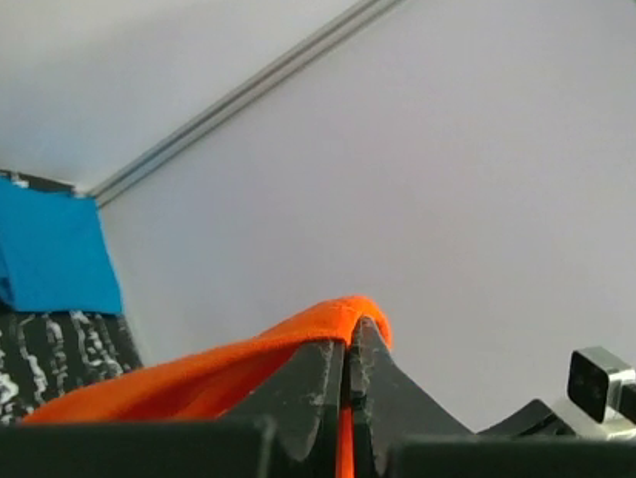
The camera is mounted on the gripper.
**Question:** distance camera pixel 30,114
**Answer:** 89.2cm

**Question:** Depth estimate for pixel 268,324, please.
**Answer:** 101.5cm

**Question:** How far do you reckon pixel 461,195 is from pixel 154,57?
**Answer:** 50.1cm

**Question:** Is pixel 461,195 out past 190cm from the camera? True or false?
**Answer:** false

